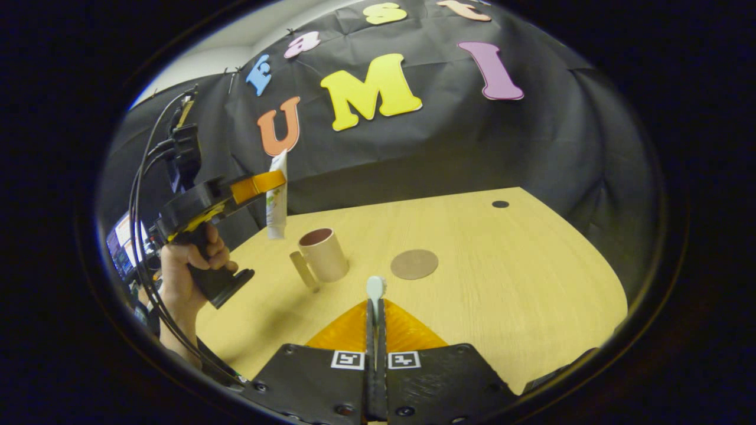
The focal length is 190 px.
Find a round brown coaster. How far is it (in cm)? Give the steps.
Position in the image: (414, 264)
Edge pixels: (391, 269), (438, 259)
Span in the image = sqrt((438 - 391)^2 + (269 - 259)^2) = 48 px
Physical span ≈ 9.0 cm
Distance from the camera = focal length * physical span / span in the image = 190 * 9.0 / 48 = 35.6 cm
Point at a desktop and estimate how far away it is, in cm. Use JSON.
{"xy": [502, 283], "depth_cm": 23.4}
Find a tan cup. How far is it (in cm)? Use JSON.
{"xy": [324, 255], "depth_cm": 30.8}
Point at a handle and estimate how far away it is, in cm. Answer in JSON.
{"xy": [304, 270], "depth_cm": 28.4}
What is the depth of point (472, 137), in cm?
51.1
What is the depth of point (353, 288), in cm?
31.0
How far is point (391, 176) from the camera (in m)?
0.670
